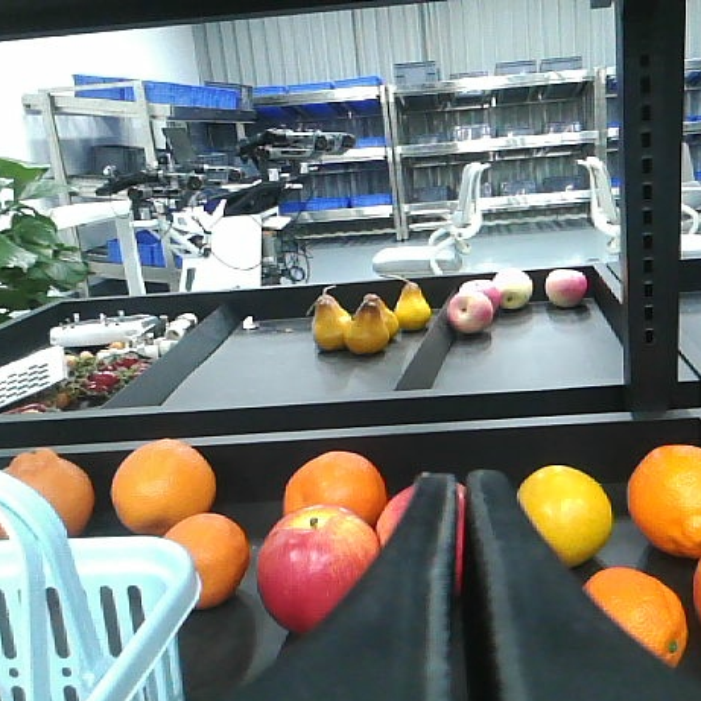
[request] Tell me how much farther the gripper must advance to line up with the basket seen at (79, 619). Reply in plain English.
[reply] It's 15.2 cm.
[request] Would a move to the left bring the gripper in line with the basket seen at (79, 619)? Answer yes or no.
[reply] Yes
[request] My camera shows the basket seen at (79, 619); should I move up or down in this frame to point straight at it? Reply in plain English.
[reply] Needs to go down.
